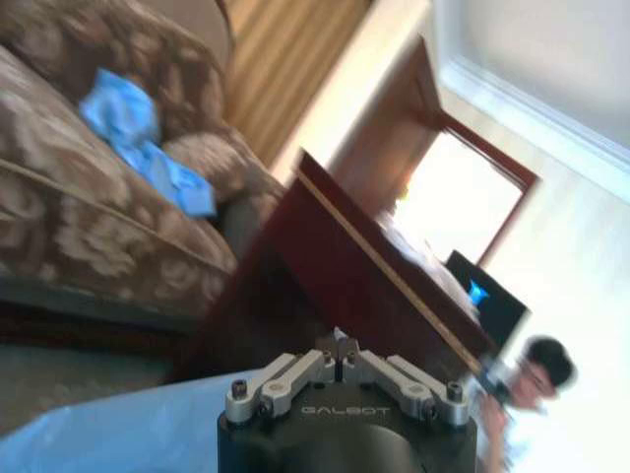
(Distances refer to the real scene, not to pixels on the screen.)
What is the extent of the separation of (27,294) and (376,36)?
307.2cm

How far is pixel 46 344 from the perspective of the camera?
2.737 feet

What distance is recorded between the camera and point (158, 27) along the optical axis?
1298 millimetres

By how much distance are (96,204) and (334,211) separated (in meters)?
0.549

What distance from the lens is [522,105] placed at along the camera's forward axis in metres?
2.988

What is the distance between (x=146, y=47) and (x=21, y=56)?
1.292 feet

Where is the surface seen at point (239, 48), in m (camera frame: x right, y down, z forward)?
(-0.680, -1.204, 2.695)

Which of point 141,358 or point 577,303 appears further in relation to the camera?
point 577,303

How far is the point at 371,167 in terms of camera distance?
9.603 ft

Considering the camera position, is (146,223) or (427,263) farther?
(146,223)

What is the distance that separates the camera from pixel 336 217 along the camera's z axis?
0.671 meters

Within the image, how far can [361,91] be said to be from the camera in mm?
3014

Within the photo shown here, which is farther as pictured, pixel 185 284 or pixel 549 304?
pixel 549 304

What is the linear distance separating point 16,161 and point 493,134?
338.0 cm

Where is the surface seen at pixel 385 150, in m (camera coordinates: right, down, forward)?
(0.600, -0.613, 2.948)

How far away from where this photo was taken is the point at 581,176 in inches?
104.34

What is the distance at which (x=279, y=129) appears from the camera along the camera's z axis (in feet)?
11.190
